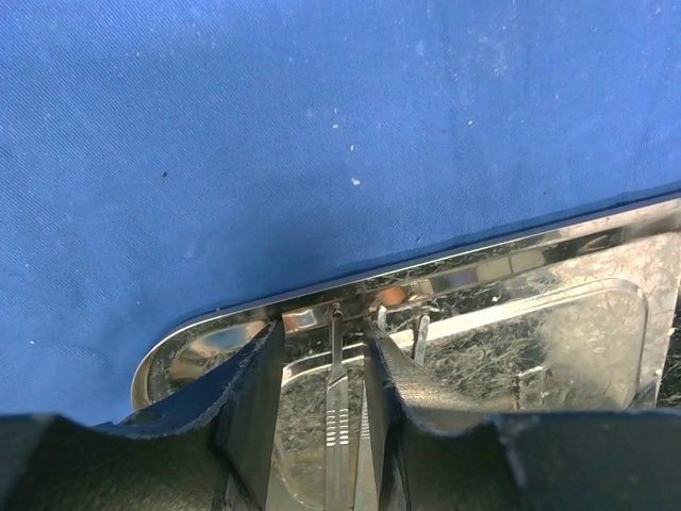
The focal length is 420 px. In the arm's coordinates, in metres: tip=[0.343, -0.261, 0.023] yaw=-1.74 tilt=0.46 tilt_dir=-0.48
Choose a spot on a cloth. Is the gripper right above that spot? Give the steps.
Cloth: at (206, 154)
Going straight down, the gripper lands at: (323, 323)
Offset right in the picture ≈ -0.034 m
Offset up in the picture ≈ 0.061 m
Picture right, in the arm's axes = (cos(yaw), sin(yaw)) = (cos(-1.74), sin(-1.74)) = (-0.168, -0.986)
Picture up, in the arm's axes = (-sin(yaw), cos(yaw)) = (0.986, -0.168)
Move = offset right · picture right + offset up · picture up = -0.034 · (-0.168, -0.986) + 0.061 · (0.986, -0.168) = (0.066, 0.023) m
Goal = tip + move = (0.343, -0.261) + (0.066, 0.023) = (0.409, -0.238) m
Distance to move = √(0.066² + 0.023²) = 0.070 m
Lined up (within 0.02 m)? 0.070 ≥ 0.02, so no
